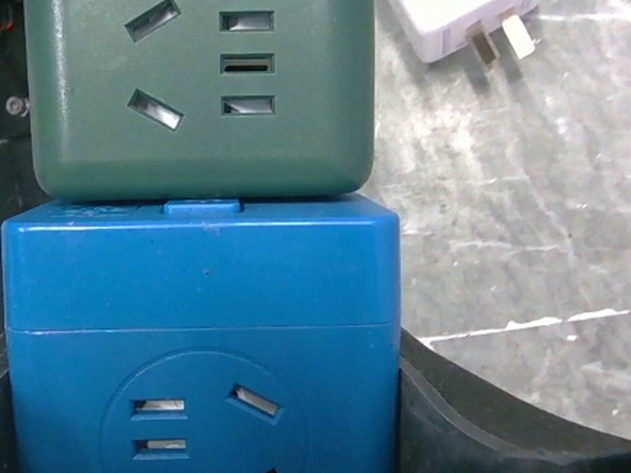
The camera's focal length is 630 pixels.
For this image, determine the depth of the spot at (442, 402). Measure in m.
0.085 m
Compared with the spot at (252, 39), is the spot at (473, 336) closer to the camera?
No
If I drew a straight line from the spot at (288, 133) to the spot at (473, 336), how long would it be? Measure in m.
0.228 m
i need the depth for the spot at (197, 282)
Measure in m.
0.089 m
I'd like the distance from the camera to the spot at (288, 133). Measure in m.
0.096 m
